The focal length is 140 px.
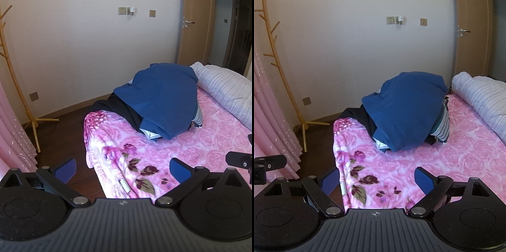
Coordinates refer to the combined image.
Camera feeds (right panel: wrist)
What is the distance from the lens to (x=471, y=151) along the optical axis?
1.780 ft

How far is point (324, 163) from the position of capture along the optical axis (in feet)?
3.87

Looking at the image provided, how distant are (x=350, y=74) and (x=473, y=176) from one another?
1345mm

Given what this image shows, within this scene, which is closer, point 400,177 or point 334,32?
point 400,177

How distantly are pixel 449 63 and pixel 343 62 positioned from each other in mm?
1338

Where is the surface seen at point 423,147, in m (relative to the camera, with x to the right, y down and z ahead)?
(0.180, 0.087, 0.576)

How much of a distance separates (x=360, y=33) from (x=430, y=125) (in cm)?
116.7

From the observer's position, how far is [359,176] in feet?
1.59

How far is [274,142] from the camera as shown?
0.78 metres

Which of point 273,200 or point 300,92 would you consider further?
point 300,92

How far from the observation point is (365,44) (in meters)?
1.25

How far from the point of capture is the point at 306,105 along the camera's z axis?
1.41m

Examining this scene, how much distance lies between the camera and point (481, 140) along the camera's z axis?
0.58m

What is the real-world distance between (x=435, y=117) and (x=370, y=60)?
1.11 m

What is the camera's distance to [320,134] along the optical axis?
4.761 ft

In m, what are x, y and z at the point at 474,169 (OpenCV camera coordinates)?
(0.385, 0.167, 0.477)

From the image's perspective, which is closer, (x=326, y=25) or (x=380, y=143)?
(x=380, y=143)
